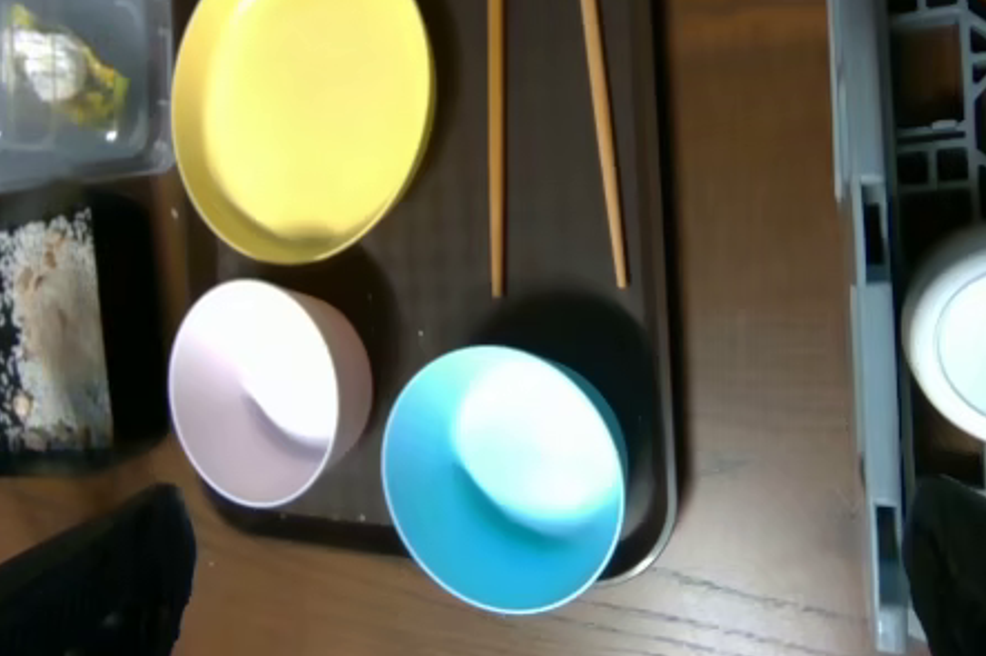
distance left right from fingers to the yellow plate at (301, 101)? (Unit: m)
Best guess: 0.135 m left.
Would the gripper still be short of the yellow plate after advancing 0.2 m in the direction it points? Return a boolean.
True
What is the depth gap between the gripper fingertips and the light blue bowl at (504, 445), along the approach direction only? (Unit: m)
The light blue bowl is 0.225 m ahead.
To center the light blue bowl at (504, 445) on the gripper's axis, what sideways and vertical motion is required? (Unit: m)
The gripper should go 0.017 m left and 0.157 m down.
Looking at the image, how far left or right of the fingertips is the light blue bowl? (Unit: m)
Best guess: 0.017 m left.
